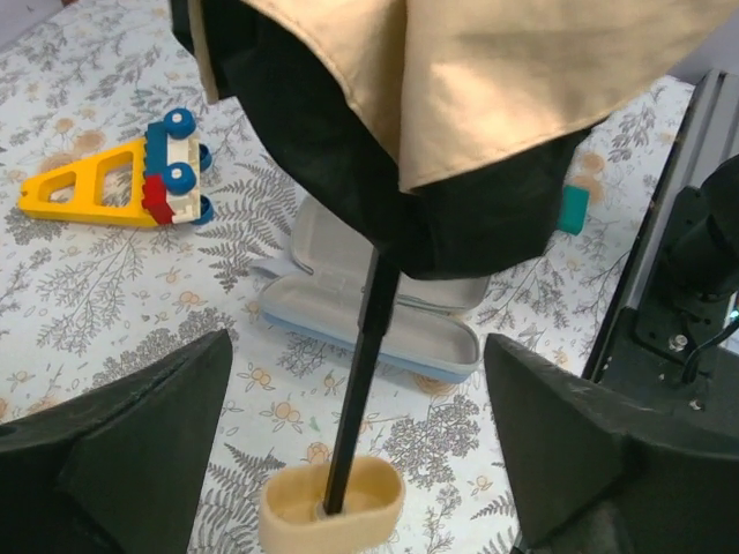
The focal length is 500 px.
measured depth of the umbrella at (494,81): 7 cm.
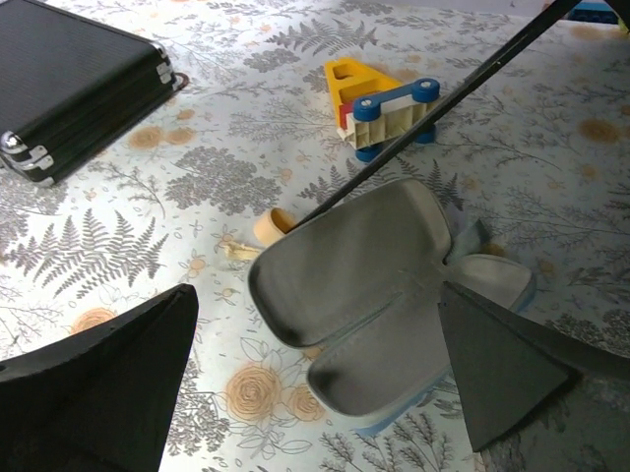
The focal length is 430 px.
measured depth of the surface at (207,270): 37 cm.
